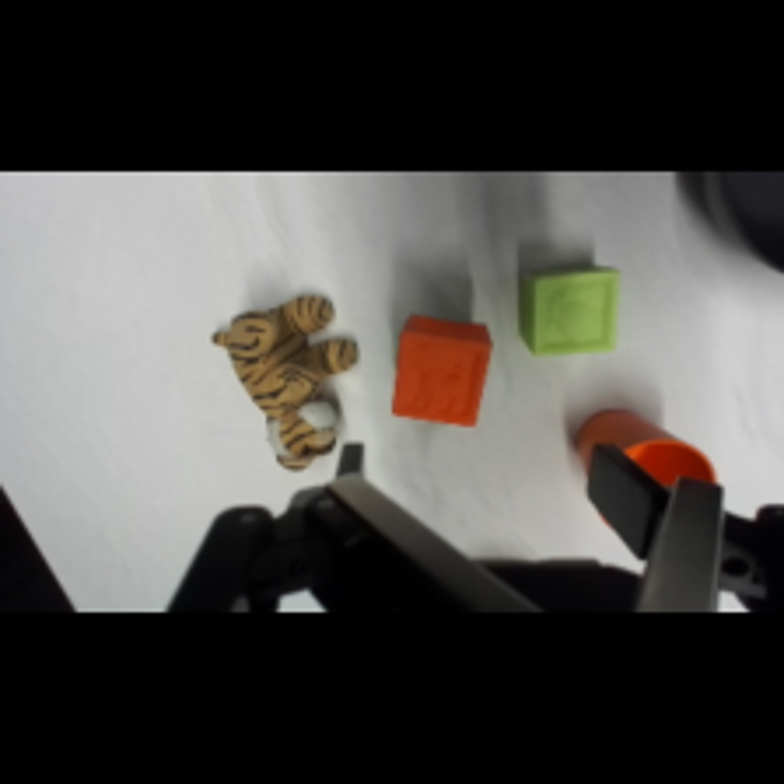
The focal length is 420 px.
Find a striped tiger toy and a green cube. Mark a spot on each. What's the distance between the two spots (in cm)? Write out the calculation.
Striped tiger toy: at (271, 351), depth ≈ 31.7 cm
Green cube: at (572, 313), depth ≈ 28.8 cm
Gap in the image plane ≈ 21.4 cm
Depth gap = 31.7 - 28.8 = 2.9 cm
Straight-line distance = √(gap in the image plane² + depth gap²) = √(21.4² + 2.9²) = 21.6 cm
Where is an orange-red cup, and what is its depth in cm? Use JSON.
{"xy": [631, 432], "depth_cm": 29.9}
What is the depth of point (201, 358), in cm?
37.8
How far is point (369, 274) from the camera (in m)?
0.34
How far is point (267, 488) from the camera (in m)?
0.41
